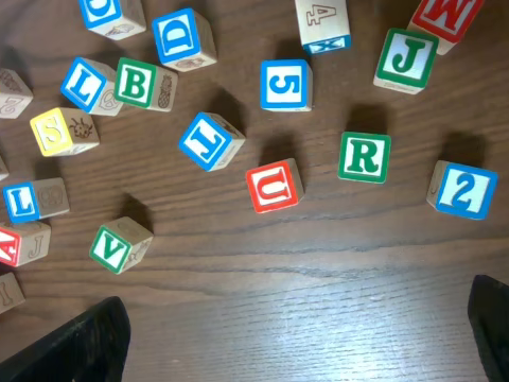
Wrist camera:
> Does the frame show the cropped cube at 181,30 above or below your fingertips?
above
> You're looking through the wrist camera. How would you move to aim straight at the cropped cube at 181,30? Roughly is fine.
left by 7cm, up by 7cm
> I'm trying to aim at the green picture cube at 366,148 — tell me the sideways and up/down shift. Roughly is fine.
right by 5cm, up by 1cm
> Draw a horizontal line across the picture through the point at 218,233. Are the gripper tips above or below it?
below
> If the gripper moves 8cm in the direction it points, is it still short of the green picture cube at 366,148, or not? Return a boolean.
true
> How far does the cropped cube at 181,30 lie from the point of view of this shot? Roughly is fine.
~23cm
